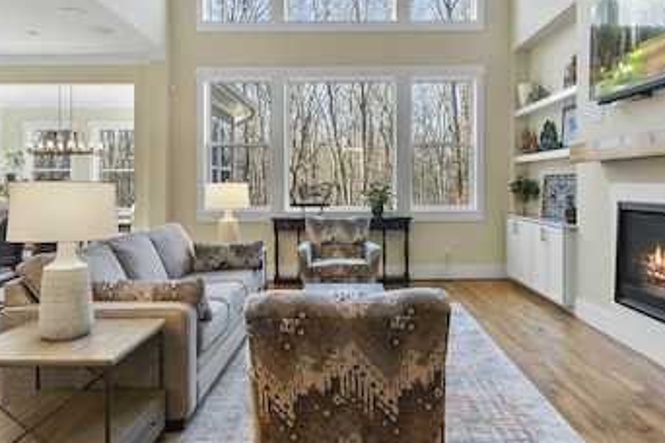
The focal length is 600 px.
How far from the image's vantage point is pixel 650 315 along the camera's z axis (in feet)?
13.1

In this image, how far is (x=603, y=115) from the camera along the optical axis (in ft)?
14.9

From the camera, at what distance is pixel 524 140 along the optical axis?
6796 millimetres

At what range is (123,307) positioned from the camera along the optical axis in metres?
2.92

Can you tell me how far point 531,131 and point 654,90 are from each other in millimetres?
3060

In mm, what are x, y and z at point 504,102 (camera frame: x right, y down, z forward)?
(2082, -1452, 7006)

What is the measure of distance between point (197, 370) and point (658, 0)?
348 centimetres

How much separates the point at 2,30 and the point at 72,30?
2.29ft

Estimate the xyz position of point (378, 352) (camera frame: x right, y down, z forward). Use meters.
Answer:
(0.15, 0.43, 2.02)

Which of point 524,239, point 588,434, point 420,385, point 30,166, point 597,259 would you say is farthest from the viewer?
point 30,166

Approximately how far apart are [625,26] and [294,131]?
411cm

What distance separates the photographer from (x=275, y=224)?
22.7ft

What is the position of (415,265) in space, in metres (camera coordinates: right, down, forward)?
(1.00, 0.50, 7.20)

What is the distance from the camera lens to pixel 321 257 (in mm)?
5999

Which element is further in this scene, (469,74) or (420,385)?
(469,74)

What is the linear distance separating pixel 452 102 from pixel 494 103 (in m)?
0.51

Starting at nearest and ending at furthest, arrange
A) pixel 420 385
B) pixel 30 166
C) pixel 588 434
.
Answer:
pixel 420 385 < pixel 588 434 < pixel 30 166

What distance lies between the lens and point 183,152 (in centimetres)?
717

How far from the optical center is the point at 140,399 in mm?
2835

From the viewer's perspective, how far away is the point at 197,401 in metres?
3.18

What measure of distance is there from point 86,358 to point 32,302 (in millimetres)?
904

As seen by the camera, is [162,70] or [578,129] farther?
[162,70]

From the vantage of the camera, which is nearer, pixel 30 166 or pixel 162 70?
pixel 162 70
